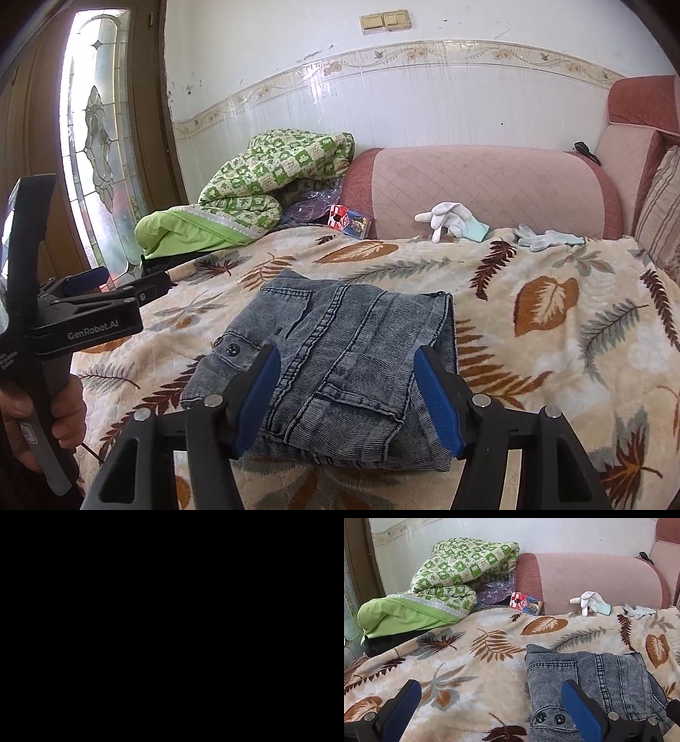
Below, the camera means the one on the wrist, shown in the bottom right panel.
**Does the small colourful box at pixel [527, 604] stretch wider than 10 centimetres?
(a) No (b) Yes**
a

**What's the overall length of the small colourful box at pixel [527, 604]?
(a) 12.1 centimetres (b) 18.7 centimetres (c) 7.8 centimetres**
a

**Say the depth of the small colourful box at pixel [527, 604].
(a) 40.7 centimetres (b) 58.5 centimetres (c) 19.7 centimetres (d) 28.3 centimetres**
b

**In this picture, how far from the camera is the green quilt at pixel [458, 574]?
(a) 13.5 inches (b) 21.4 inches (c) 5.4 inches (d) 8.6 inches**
b

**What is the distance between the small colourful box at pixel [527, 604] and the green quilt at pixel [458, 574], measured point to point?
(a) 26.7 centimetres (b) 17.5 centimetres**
a

